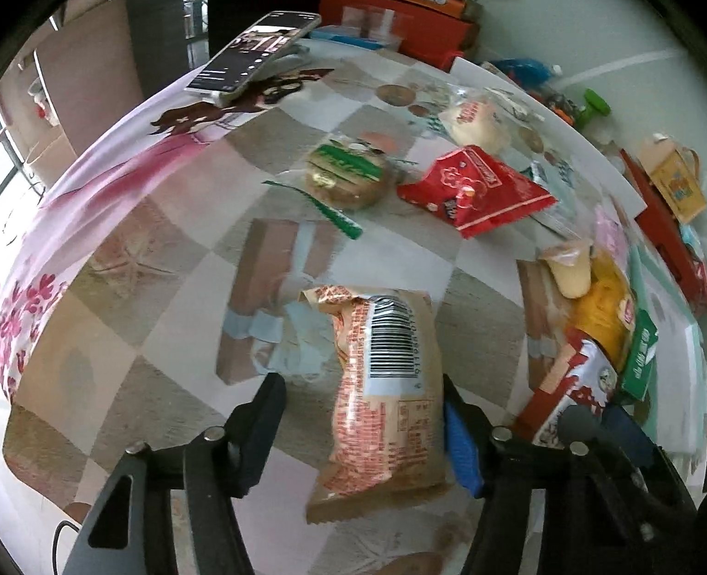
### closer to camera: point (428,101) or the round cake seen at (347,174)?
the round cake seen at (347,174)

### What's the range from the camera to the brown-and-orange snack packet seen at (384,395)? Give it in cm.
8.6cm

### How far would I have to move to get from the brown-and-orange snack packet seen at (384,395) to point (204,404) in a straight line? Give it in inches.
3.4in

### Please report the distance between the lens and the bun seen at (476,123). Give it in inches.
7.6in

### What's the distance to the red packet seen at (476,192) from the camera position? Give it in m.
0.133m

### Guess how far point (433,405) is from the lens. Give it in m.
0.089m

